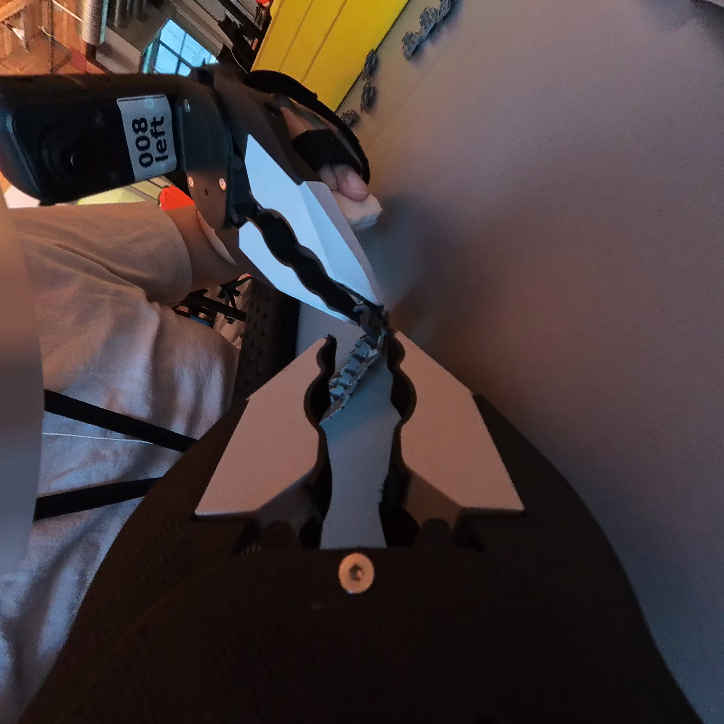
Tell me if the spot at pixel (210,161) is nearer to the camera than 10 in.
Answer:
Yes
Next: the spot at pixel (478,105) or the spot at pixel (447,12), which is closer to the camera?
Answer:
The spot at pixel (478,105)
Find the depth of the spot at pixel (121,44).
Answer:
185.2 in
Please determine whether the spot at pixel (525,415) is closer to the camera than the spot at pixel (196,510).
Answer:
No
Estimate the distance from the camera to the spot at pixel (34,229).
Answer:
11.1 in
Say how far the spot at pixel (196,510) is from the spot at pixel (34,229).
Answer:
14.9 in
